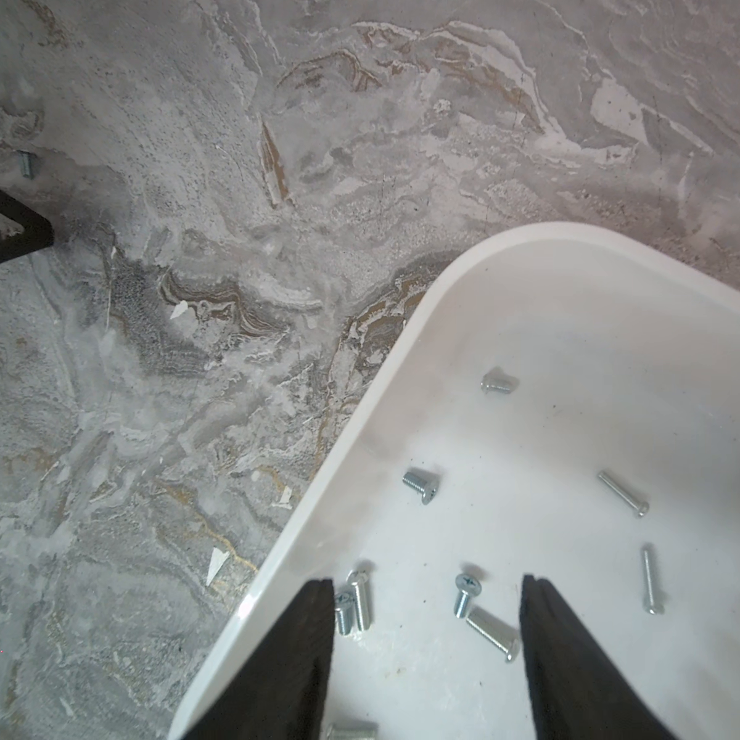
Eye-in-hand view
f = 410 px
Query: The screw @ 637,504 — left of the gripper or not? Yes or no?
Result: no
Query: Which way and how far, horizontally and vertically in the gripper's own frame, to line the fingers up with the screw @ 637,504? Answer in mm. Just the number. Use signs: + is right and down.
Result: [89, 44]
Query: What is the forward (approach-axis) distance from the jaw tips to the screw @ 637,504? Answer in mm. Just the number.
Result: 74
